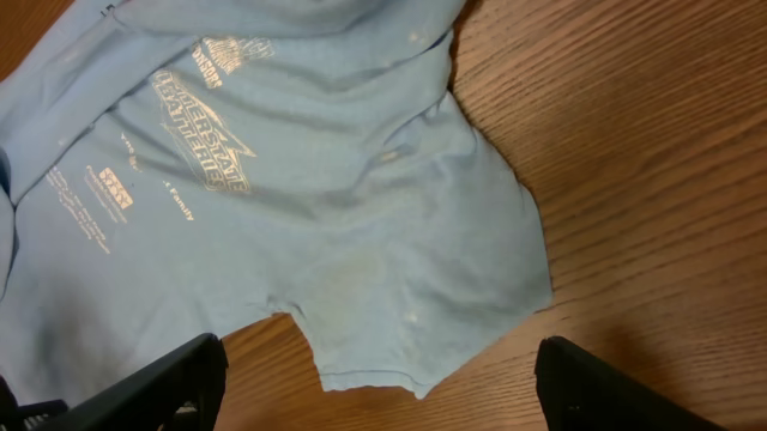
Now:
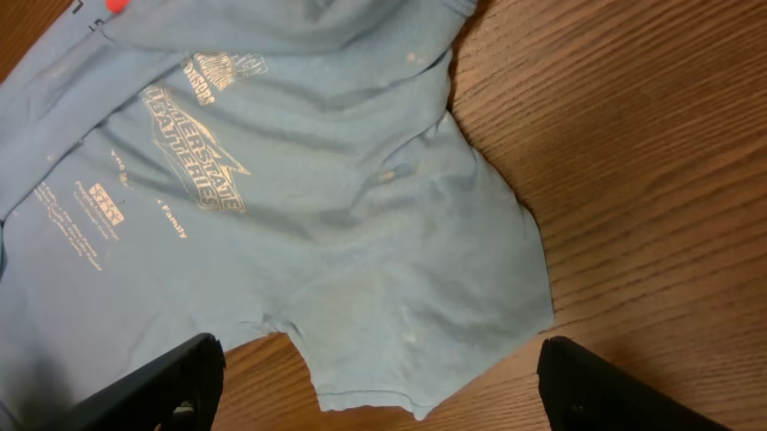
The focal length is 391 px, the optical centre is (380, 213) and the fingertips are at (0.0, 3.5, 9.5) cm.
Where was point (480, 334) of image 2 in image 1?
[479, 312]
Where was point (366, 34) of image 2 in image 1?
[369, 15]
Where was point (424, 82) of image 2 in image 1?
[426, 61]
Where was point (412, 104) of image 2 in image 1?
[414, 84]
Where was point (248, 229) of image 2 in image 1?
[253, 210]
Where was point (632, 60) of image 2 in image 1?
[629, 39]
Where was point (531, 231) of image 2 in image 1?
[530, 210]
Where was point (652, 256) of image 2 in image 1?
[648, 234]
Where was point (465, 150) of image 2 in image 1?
[465, 129]
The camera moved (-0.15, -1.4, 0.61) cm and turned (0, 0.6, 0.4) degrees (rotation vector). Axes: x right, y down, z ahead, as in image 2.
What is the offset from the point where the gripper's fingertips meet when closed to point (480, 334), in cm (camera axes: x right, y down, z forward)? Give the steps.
Same point in image 1: (479, 312)
Lens distortion: small
Corrected for the turn = (479, 312) rotated by (0, -0.6, -0.4) degrees = (475, 311)
Shift in y = 311 - 334 = -23 px
Pixels from centre = 311 - 213 = 98 px
Depth = (focal length × move down - pixels from centre × move ahead) / shift = (391 × (-1.4) - 98 × 0.61) / (-23) = (-547.4 - 59.78) / (-23) = -607.18 / (-23) = 26.4 cm
Right of the camera = (x - centre x) × depth / focal length = (480 - 380) × 26.4 / 391 = 6.8 cm
Down from the camera = (y - centre y) × depth / focal length = (334 - 213) × 26.4 / 391 = 8.2 cm
Offset = (right, down, depth) - fingertips = (6.8, 8.2, 26.4) - (0.0, 3.5, 9.5) = (6.8, 4.7, 16.9) cm
Is that point where the fingertips would close? no
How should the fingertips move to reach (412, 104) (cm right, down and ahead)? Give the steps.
Same point in image 1: (414, 84)
Lens distortion: small
Corrected for the turn = (414, 84) rotated by (0, -0.6, -0.4) degrees = (409, 84)
Shift in y = 84 - 104 = -20 px
Pixels from centre = 84 - 213 = -129 px
Depth = (focal length × move down - pixels from centre × move ahead) / shift = (391 × (-1.4) - (-129) × 0.61) / (-20) = (-547.4 - (-78.69)) / (-20) = -468.71 / (-20) = 23.4 cm
Right of the camera = (x - centre x) × depth / focal length = (412 - 380) × 23.4 / 391 = 1.9 cm
Down from the camera = (y - centre y) × depth / focal length = (104 - 213) × 23.4 / 391 = -6.5 cm
Offset = (right, down, depth) - fingertips = (1.9, -6.5, 23.4) - (0.0, 3.5, 9.5) = (1.9, -10.0, 13.9) cm
Is that point where the fingertips would close? no
